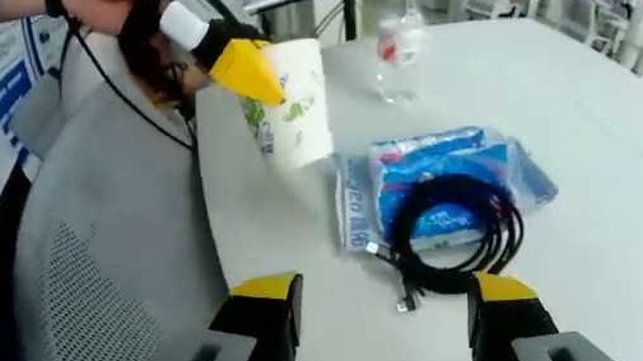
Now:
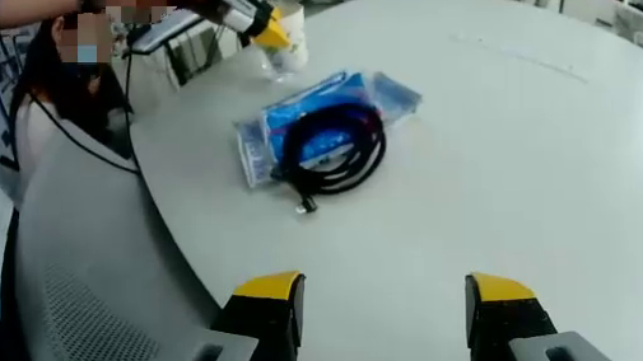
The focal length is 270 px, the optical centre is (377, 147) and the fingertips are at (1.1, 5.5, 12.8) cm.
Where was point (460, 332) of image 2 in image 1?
out of view
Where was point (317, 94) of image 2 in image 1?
[447, 152]
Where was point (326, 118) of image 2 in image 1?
[453, 190]
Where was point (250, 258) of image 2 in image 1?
[333, 350]
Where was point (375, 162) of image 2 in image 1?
[499, 262]
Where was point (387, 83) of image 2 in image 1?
[525, 162]
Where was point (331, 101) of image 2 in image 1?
[463, 168]
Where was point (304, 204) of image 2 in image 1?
[407, 300]
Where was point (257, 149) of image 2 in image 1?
[359, 202]
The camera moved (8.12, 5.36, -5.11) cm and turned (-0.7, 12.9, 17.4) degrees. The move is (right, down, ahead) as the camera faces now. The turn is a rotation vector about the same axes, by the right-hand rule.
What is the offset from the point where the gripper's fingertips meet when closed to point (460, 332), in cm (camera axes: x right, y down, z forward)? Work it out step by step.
Same point in image 1: out of view, so can't triangulate
Depth ≈ 14.9 cm
Right of the camera ≈ 5.7 cm
Down from the camera ≈ 12.9 cm
Offset = (right, down, depth) - fingertips = (5.7, 12.9, 14.9) - (1.1, 5.5, 12.8) = (4.6, 7.4, 2.1) cm
Is that point where the fingertips would close? no
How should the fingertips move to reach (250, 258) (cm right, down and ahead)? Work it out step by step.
Same point in image 1: (333, 350)
Lens distortion: too large to triangulate
Depth ≈ 20.0 cm
Right of the camera ≈ -11.0 cm
Down from the camera ≈ 9.7 cm
Offset = (right, down, depth) - fingertips = (-11.0, 9.7, 20.0) - (1.1, 5.5, 12.8) = (-12.1, 4.2, 7.2) cm
Is that point where the fingertips would close? no
